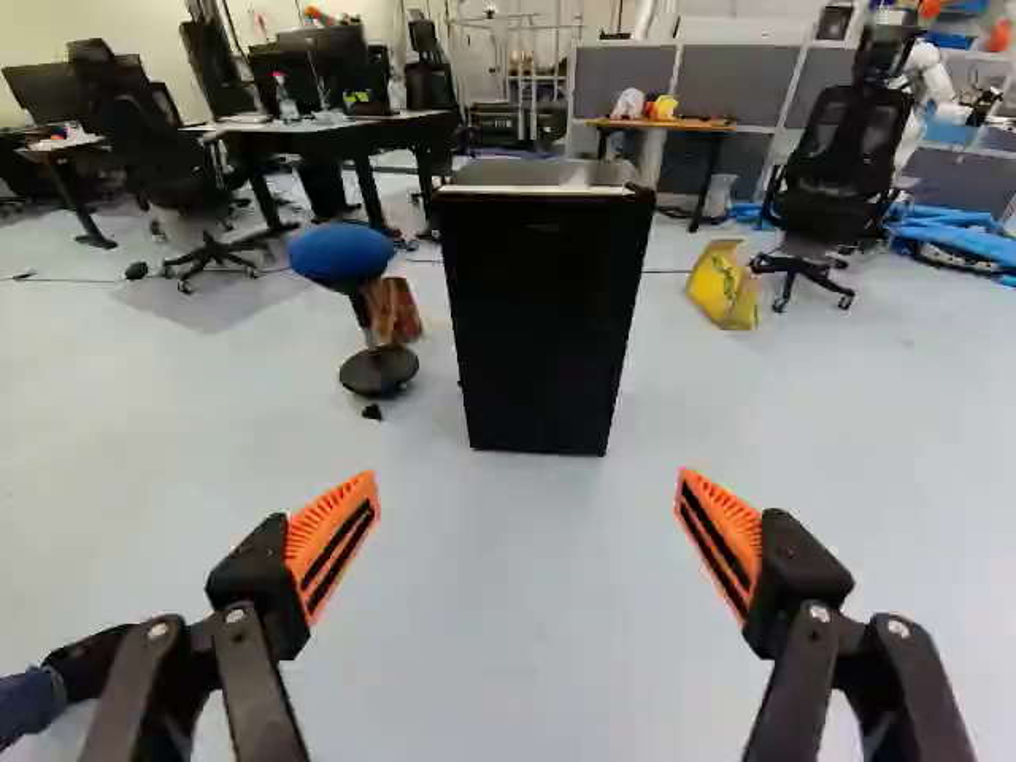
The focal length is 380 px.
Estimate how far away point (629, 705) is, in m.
0.771
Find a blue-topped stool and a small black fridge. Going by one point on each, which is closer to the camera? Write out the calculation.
Blue-topped stool: pixel (340, 254), depth ~ 110.1 cm
Small black fridge: pixel (545, 318), depth ~ 93.0 cm
Depths: 93.0 < 110.1
Closer: small black fridge
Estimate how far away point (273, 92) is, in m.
2.121
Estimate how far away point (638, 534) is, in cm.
104.0
